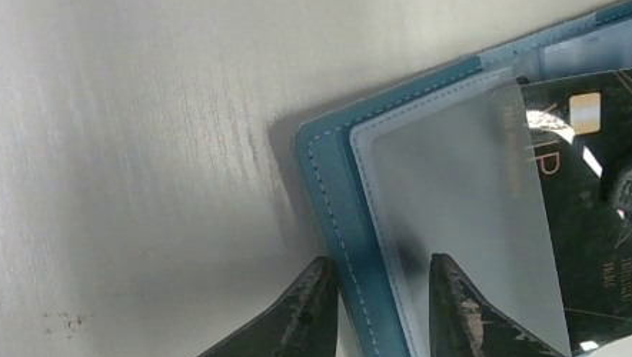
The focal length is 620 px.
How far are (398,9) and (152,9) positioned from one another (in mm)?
57

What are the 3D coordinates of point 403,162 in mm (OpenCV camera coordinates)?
(21, -4, 148)

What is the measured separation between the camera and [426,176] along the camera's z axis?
15.1 centimetres

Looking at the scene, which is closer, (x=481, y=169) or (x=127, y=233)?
(x=127, y=233)

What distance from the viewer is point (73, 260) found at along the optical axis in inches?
5.15

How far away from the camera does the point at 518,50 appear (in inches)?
6.26

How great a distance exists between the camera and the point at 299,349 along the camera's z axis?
0.294 feet

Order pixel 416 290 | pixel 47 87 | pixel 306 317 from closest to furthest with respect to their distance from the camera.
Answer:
pixel 306 317, pixel 47 87, pixel 416 290

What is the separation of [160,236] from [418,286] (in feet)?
0.206

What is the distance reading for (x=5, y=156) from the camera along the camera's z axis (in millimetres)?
124

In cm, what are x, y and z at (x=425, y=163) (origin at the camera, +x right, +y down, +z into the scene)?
(2.7, -0.4, 15.0)

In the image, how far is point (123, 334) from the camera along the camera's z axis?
136 millimetres

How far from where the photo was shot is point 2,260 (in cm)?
12.6

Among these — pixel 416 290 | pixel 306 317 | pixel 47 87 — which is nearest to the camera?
pixel 306 317

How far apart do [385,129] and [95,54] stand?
6.3 centimetres

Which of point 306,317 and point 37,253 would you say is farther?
point 37,253

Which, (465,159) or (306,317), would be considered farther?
(465,159)

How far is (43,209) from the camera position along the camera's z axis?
128 millimetres

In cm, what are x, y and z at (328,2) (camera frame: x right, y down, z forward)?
(0.3, -4.0, 14.3)

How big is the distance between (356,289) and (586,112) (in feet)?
0.256

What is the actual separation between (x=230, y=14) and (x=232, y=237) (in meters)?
0.049

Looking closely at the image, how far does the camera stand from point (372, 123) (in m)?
0.143

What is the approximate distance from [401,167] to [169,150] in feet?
0.173
